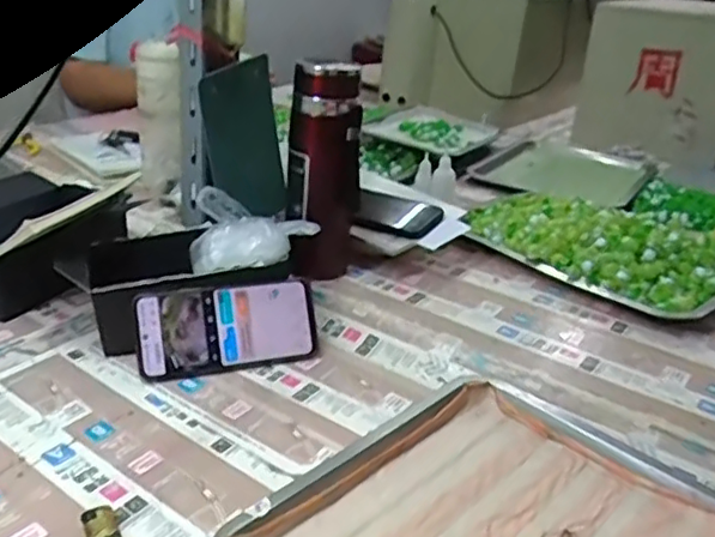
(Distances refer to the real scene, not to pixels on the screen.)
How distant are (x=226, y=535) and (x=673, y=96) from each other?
1015 mm

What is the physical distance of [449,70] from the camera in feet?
4.56

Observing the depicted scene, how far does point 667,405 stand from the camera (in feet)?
1.91

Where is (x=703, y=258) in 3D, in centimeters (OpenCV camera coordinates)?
(38.1, -1.1, 76.2)

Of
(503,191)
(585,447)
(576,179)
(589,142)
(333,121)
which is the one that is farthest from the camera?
(589,142)

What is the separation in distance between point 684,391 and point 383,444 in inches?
10.85

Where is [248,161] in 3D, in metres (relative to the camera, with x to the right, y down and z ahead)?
(-0.116, -0.114, 0.734)

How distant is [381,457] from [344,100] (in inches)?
13.44

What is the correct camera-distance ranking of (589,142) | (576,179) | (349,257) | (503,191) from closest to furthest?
(349,257), (503,191), (576,179), (589,142)

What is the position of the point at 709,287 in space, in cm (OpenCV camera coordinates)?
(37.8, 2.0, 74.2)

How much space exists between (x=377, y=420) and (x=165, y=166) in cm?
47.4

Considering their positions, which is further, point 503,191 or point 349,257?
point 503,191

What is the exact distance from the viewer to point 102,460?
51.8 centimetres

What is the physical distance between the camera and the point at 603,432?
560mm

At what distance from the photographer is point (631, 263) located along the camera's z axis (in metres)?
0.75

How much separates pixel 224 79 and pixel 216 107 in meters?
0.03

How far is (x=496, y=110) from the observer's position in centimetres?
142.0

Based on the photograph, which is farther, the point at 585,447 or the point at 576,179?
the point at 576,179

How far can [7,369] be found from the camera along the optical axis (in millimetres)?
604

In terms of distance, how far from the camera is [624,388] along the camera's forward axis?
607mm

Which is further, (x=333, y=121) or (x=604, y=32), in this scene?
(x=604, y=32)

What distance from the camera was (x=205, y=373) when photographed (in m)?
0.62

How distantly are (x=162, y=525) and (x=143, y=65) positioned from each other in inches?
23.86
